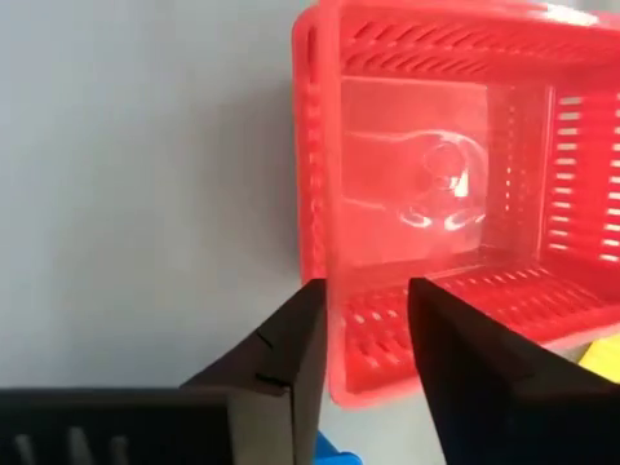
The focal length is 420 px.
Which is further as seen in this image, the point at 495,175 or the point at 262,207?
the point at 495,175

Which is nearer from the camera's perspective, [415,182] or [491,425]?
[491,425]

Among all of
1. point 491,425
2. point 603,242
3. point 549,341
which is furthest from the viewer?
point 603,242

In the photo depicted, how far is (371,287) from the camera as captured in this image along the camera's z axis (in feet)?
0.597

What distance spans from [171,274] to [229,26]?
0.299 feet

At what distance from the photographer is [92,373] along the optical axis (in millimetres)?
155

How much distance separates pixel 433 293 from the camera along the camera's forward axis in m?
0.093

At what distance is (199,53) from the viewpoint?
150mm

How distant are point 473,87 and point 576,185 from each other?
6.5 centimetres

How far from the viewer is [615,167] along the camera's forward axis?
169mm

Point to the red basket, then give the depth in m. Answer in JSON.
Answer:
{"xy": [488, 194], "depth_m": 0.197}

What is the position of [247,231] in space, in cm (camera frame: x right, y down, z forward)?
(-2.3, 0.0, 16.2)

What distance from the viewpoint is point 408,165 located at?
7.23 inches

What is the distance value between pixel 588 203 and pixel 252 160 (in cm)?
14.9

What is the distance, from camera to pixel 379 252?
7.26 inches

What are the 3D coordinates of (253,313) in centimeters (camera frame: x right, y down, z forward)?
(-2.2, 3.2, 16.8)

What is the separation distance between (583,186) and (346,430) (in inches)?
6.23

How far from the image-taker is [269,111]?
159 mm
